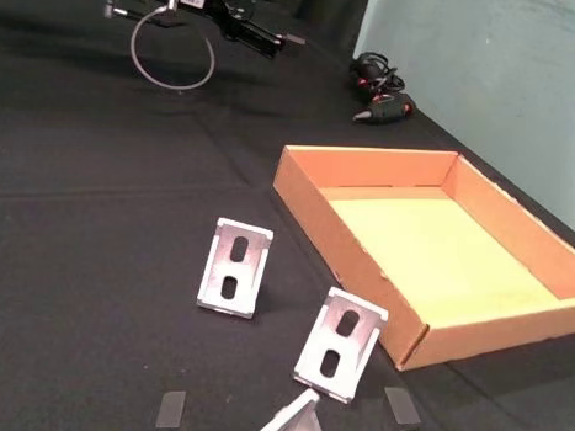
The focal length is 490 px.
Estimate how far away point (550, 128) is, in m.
0.803
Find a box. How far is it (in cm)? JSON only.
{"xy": [436, 248], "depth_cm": 41.8}
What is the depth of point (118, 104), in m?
0.474
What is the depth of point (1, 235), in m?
0.301
